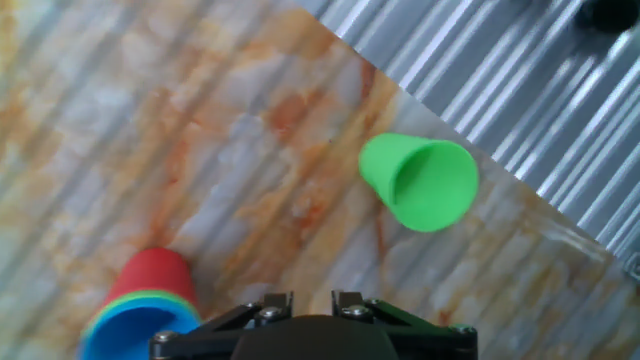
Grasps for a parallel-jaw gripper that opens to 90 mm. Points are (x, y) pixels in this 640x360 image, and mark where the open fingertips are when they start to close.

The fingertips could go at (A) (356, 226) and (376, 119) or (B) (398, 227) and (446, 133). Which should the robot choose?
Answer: B

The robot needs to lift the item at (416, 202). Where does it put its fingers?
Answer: [[392, 226], [442, 129]]

